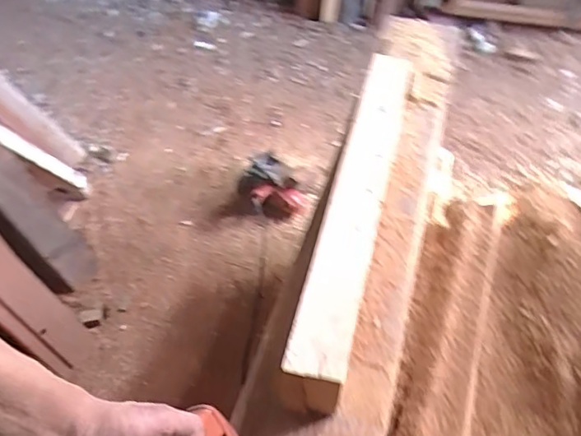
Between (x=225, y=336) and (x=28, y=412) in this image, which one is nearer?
(x=28, y=412)

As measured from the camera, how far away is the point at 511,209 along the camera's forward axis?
4.784ft

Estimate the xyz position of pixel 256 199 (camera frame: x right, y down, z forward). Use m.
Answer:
(-0.112, -0.061, 1.798)

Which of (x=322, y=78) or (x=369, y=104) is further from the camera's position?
(x=322, y=78)

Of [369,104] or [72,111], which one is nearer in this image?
[369,104]

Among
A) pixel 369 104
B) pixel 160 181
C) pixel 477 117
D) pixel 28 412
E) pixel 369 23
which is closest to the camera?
pixel 28 412

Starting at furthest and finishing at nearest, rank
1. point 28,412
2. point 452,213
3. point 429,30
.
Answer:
1. point 429,30
2. point 452,213
3. point 28,412

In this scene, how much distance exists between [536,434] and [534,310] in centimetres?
24.2

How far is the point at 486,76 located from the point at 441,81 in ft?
4.044

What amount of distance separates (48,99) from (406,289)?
215.4 centimetres

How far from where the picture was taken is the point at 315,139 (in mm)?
2224

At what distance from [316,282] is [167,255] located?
112.3cm

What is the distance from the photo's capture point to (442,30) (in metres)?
1.488

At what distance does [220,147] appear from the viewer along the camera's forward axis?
85.91 inches

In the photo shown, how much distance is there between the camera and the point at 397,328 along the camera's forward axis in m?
0.824

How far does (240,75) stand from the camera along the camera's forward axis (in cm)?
262.3

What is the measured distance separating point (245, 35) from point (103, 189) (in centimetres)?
120.7

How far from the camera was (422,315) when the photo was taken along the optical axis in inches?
40.88

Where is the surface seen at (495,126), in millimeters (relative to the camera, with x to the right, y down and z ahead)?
(869, -390, 2331)

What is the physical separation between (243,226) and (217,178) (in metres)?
0.254

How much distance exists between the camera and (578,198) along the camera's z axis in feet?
4.852

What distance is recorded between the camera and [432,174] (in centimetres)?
150.3

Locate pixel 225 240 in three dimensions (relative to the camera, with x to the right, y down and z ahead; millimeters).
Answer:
(-219, 76, 1839)
